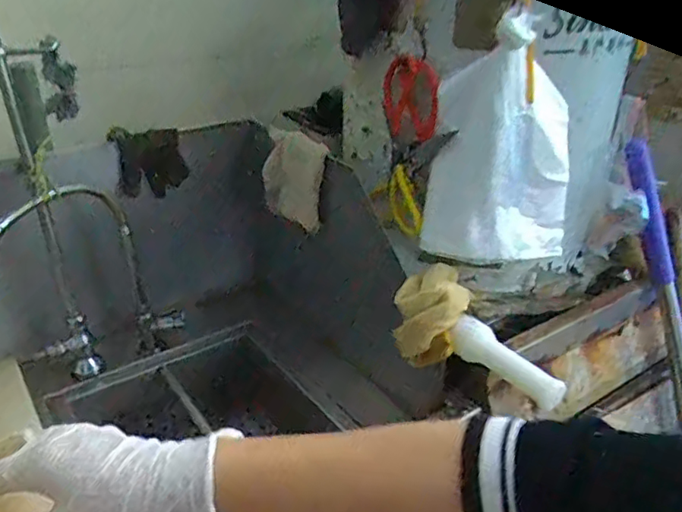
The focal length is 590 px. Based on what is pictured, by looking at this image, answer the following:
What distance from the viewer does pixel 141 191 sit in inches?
40.21

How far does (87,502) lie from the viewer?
316 mm

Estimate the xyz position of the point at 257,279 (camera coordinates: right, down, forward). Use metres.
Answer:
(-0.153, 0.044, 1.070)

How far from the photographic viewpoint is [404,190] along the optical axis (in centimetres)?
81.5

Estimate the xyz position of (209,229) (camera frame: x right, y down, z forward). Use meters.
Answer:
(-0.237, -0.049, 1.054)

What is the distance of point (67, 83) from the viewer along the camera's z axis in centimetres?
74.9

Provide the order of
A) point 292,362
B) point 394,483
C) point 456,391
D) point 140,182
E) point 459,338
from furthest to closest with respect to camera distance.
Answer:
point 292,362, point 140,182, point 456,391, point 459,338, point 394,483

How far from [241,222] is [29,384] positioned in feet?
1.38

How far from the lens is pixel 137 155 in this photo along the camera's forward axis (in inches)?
38.61

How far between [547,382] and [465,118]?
37.2 cm

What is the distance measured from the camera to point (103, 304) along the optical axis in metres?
0.98

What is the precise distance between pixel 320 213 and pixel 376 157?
129 millimetres

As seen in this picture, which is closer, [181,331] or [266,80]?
[181,331]

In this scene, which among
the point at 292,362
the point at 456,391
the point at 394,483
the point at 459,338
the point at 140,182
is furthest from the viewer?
the point at 292,362

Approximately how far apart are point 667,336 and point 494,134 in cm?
55.4

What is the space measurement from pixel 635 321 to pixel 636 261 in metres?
0.10

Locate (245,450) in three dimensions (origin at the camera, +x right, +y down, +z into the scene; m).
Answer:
(-0.055, 0.111, 0.336)

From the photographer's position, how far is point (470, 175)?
0.71 metres

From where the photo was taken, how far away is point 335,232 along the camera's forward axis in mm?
919

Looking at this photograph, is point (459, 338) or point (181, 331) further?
point (181, 331)

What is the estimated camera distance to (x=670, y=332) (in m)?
0.99

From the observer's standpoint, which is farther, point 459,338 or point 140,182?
point 140,182

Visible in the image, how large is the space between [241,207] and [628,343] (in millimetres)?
677
